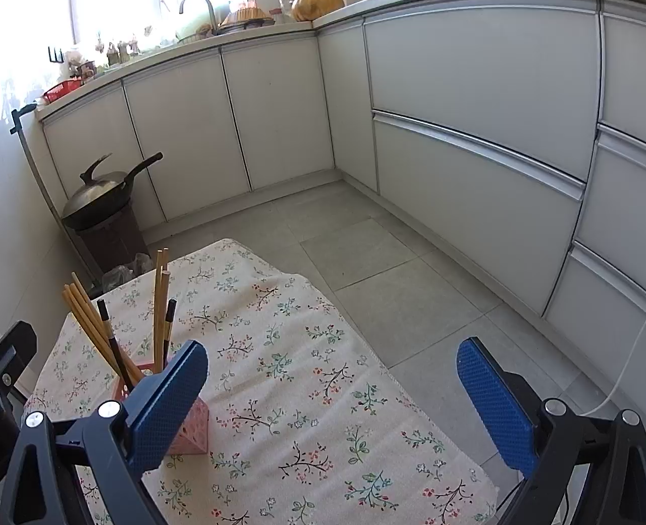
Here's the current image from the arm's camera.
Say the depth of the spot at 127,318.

19.2 inches

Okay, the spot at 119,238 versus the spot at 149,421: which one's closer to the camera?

The spot at 149,421

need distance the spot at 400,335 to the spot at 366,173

26.8 inches

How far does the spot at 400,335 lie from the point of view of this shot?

28.3 inches

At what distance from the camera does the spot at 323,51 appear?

41.4 inches

